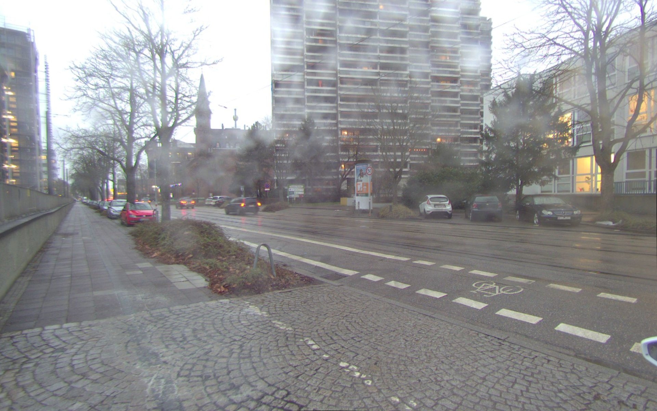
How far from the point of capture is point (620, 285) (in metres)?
5.48

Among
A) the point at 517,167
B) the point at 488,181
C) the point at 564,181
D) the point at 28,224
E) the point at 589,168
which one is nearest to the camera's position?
the point at 28,224

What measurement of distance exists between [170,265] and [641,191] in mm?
28661

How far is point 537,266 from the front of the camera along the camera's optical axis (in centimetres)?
687

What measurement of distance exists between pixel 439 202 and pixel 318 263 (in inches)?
592

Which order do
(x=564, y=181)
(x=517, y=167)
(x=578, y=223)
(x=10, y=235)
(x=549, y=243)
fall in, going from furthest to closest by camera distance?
(x=564, y=181) → (x=517, y=167) → (x=578, y=223) → (x=549, y=243) → (x=10, y=235)

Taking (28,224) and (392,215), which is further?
(392,215)

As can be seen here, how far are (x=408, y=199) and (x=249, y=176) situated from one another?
3886cm

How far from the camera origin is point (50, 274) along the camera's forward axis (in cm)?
646

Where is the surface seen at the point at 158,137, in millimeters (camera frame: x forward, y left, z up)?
(14094, 7214, 2835)

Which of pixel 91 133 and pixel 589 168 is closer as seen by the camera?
pixel 91 133

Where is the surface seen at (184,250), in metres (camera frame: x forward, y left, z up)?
(8.38, 3.63, -1.01)

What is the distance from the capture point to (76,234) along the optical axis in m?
13.2

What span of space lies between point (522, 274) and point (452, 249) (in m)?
2.59

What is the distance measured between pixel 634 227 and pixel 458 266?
10.2 meters

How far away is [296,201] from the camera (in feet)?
157

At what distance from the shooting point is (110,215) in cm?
2696

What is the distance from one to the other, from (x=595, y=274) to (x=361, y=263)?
442 cm

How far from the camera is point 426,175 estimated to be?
30131mm

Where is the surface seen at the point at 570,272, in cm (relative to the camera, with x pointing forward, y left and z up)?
(628, -447, -116)

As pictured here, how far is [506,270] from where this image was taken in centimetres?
666

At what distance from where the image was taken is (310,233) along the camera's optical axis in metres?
13.2
